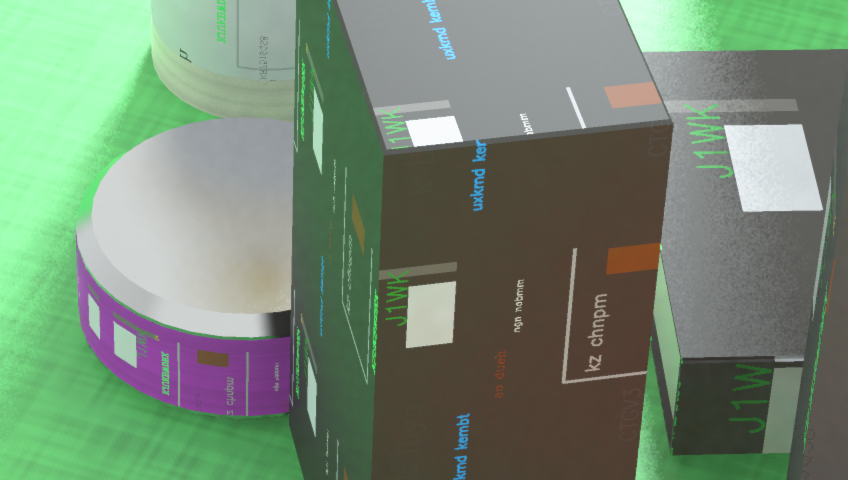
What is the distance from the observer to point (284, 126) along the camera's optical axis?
891 mm

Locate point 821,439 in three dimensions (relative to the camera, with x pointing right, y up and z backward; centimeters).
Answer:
(8.8, -4.4, -76.0)

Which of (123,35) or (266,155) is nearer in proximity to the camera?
(266,155)

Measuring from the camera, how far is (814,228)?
873mm

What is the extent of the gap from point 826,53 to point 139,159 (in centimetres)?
19.0

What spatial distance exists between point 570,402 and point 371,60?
9.0 centimetres

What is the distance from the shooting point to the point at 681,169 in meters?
0.889

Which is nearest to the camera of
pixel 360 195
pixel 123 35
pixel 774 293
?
pixel 360 195

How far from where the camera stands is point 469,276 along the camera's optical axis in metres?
0.712

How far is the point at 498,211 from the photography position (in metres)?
0.702

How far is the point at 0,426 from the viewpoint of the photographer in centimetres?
85.2

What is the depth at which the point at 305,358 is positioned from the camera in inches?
32.14

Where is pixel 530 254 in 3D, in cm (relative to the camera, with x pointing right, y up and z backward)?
(2.2, -0.3, -71.2)

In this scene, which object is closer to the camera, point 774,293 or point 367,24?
point 367,24

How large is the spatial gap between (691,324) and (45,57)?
224mm

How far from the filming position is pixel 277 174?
2.874 feet

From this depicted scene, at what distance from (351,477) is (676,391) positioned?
10.8cm

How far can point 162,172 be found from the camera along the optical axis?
0.875 m

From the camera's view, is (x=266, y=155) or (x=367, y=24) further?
(x=266, y=155)

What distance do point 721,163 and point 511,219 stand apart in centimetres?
19.7

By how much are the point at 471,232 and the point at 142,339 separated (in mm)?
163

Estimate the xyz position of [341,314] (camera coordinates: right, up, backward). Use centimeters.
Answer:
(-1.8, -1.6, -75.8)

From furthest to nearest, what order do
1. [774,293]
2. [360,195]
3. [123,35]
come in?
[123,35] → [774,293] → [360,195]
